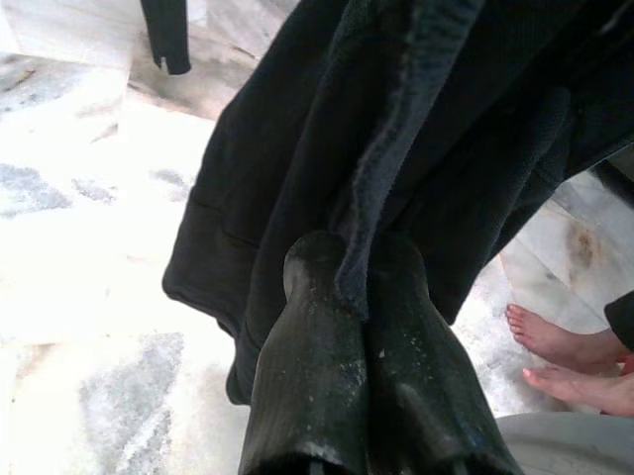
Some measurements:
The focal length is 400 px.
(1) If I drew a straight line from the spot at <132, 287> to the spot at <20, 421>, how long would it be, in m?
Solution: It comes to 0.250 m.
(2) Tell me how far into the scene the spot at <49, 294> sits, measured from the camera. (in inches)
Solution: It's about 26.7 in away.
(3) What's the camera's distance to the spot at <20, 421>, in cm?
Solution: Looks like 59.0 cm.
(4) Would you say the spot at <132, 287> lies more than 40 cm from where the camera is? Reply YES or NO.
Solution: YES
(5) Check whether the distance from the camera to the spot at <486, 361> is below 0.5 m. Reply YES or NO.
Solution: NO
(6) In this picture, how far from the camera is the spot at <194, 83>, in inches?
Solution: 39.3 in or so.
